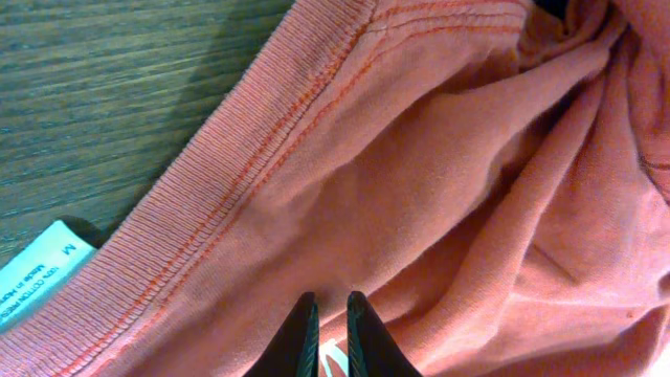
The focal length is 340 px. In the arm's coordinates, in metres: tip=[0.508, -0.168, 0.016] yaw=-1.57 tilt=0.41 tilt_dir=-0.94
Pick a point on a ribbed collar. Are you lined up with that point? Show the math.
Ribbed collar: at (209, 220)
Going straight down, the gripper lands at: (323, 295)
Gap right in the image ≈ -0.031 m
Gap up in the image ≈ 0.025 m
Image right, in the arm's axes = (cos(yaw), sin(yaw)) = (cos(-1.57), sin(-1.57)) = (0.001, -1.000)
Image up, in the arm's axes = (-sin(yaw), cos(yaw)) = (1.000, 0.001)
Move = gap right × image right + gap up × image up = -0.031 × (0.001, -1.000) + 0.025 × (1.000, 0.001) = (0.025, 0.031) m
New position = tip + move = (0.508, -0.168) + (0.025, 0.031) = (0.533, -0.137) m
Distance to move = √(0.025² + 0.031²) = 0.040 m
Lined up (within 0.02 m)? 0.040 ≥ 0.02, so no
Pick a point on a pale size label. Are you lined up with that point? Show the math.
Pale size label: at (37, 267)
Going straight down, the gripper lands at: (323, 295)
Gap right in the image ≈ -0.074 m
Gap up in the image ≈ 0.015 m
Image right, in the arm's axes = (cos(yaw), sin(yaw)) = (cos(-1.57), sin(-1.57)) = (0.001, -1.000)
Image up, in the arm's axes = (-sin(yaw), cos(yaw)) = (1.000, 0.001)
Move = gap right × image right + gap up × image up = -0.074 × (0.001, -1.000) + 0.015 × (1.000, 0.001) = (0.015, 0.074) m
New position = tip + move = (0.508, -0.168) + (0.015, 0.074) = (0.523, -0.094) m
Distance to move = √(0.015² + 0.074²) = 0.076 m
Lined up (within 0.02 m)? 0.076 ≥ 0.02, so no
